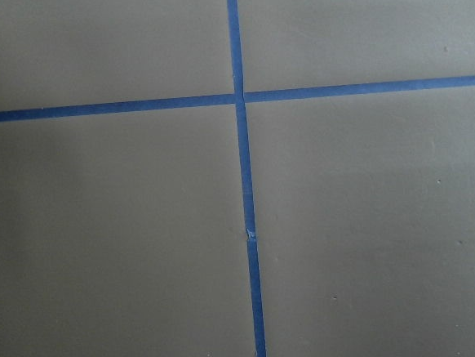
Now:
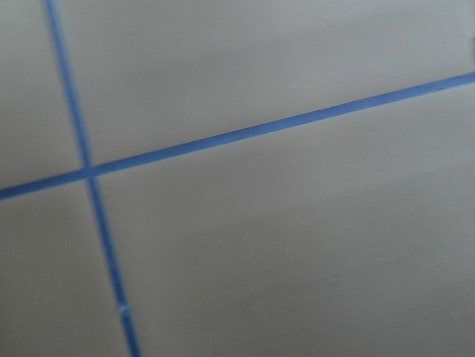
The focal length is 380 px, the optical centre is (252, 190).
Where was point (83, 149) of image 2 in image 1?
[239, 75]
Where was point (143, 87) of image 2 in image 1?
[306, 25]
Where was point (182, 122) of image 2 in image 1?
[338, 65]
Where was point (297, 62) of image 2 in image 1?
[457, 25]
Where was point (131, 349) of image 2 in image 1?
[251, 275]
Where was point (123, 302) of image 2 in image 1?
[253, 228]
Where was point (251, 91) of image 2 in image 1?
[409, 46]
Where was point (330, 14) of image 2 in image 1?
out of view
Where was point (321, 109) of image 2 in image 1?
[472, 75]
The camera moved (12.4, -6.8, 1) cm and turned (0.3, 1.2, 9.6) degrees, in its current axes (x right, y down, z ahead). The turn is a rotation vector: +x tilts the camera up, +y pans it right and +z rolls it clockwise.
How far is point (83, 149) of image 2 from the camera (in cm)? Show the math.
Match in image 1: (239, 75)
Lens distortion: small
With the camera's turn undone = (239, 75) rotated by (-0.3, -1.2, -9.6) degrees = (212, 81)
Shift in x = 212 - 83 = 129 px
Pixels from centre = 212 - 252 = -40 px
Depth = (focal length * move right - pixels from centre * move ahead) / shift = (380 * 12.4 - (-40) * 1) / 129 = (4712 - (-40)) / 129 = 4752 / 129 = 36.8 cm
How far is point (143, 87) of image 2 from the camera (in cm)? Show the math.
Match in image 1: (306, 25)
Lens distortion: small
With the camera's turn undone = (306, 25) rotated by (-0.3, -1.2, -9.6) degrees = (270, 22)
Shift in x = 270 - 143 = 127 px
Pixels from centre = 270 - 252 = 18 px
Depth = (focal length * move right - pixels from centre * move ahead) / shift = (380 * 12.4 - 18 * 1) / 127 = (4712 - 18) / 127 = 4694 / 127 = 37.0 cm
